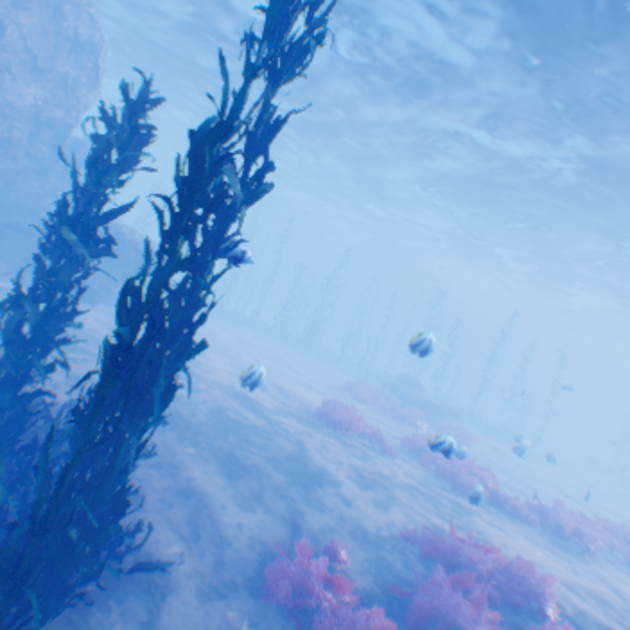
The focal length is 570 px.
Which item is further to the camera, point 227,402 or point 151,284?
point 227,402

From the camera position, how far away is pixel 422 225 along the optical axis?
46.7 meters

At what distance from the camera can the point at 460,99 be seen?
21.5m

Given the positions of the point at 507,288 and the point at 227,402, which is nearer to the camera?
the point at 227,402

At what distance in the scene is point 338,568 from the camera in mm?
10200

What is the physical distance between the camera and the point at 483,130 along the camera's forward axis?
23494 mm

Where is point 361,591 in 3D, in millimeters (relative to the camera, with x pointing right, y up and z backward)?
(732, -4248, -9915)

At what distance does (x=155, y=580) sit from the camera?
8309 mm

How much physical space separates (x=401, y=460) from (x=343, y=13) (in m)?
14.6

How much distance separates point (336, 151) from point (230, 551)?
29.7 metres

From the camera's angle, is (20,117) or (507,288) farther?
(507,288)

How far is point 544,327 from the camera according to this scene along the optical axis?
78574 mm

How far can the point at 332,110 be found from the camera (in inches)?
1116

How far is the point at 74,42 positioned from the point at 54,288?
16730mm

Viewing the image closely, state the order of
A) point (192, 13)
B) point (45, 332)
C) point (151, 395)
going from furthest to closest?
point (192, 13)
point (45, 332)
point (151, 395)

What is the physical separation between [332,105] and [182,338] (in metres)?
23.6

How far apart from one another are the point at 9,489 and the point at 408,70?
62.1 ft

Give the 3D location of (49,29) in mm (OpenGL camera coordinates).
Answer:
(-9552, 10265, -19176)

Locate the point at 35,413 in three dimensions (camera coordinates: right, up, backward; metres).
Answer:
(-4.35, -1.45, -9.24)

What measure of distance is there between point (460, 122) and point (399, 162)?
8.98m

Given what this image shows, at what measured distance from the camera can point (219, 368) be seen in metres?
19.2

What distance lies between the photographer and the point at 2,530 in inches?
285

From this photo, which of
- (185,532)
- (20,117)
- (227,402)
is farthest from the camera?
(20,117)
